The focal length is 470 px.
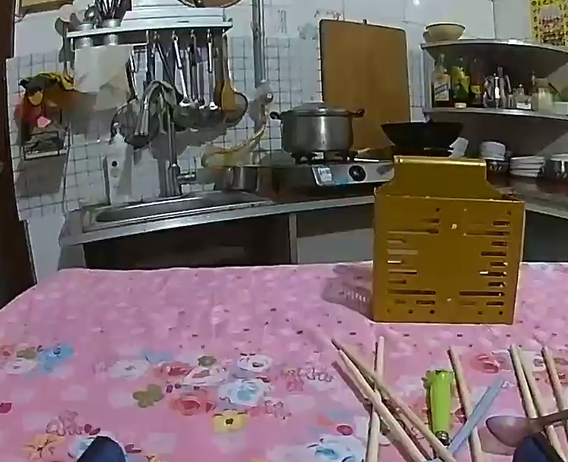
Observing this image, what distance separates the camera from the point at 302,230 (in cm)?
134.6

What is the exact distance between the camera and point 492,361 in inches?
14.32

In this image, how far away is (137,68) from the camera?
1.55 meters

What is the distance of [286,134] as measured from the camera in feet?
5.12

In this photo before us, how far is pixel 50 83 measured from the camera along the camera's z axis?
1353mm

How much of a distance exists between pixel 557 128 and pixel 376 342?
2.02 meters

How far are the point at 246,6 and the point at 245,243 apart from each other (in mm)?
987

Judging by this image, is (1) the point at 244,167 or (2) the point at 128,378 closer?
(2) the point at 128,378

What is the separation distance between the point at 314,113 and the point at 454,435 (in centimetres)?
133.1

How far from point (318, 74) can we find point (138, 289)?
1.50m

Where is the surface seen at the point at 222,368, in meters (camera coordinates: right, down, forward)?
(-0.053, 0.114, 0.381)

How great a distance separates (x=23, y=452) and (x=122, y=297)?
311mm

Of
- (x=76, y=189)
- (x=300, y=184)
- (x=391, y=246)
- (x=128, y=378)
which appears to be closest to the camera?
(x=128, y=378)

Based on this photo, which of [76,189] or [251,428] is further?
[76,189]

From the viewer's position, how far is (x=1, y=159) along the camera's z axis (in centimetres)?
144.6

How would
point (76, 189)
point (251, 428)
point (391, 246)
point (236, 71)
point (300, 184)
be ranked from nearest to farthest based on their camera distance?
point (251, 428), point (391, 246), point (300, 184), point (76, 189), point (236, 71)

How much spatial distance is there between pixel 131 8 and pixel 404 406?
1.68 m

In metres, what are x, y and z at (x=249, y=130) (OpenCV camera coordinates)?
(-0.132, -0.387, 1.777)

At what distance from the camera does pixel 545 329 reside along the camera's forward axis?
41.6 cm

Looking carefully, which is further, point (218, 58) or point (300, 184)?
point (218, 58)

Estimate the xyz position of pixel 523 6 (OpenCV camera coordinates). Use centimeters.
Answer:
(118.1, -121.1, 199.9)

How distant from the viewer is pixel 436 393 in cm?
30.9

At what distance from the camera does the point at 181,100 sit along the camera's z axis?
59.46 inches
